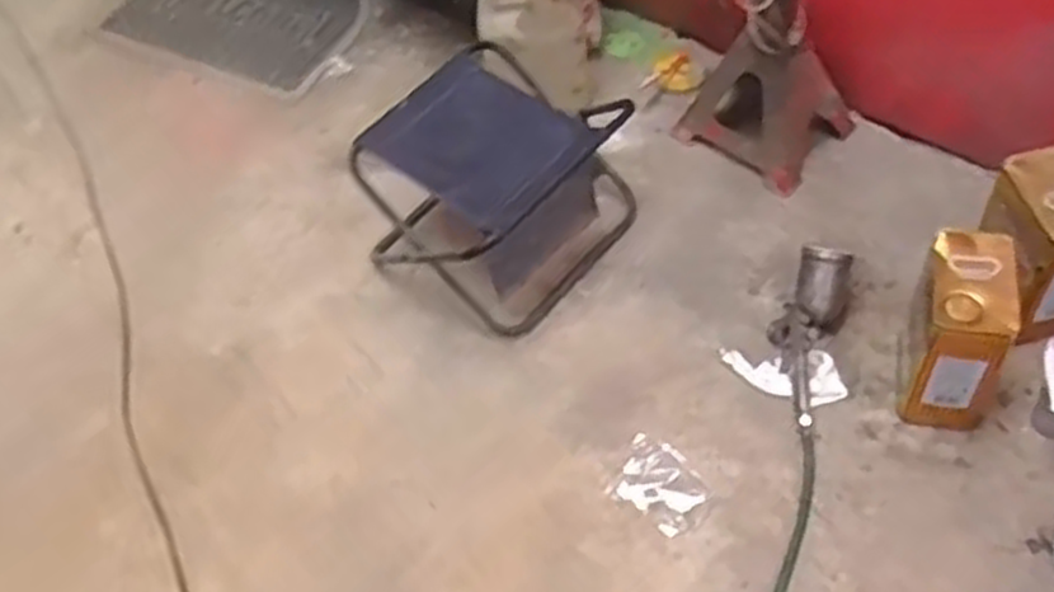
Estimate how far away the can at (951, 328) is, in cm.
142.7
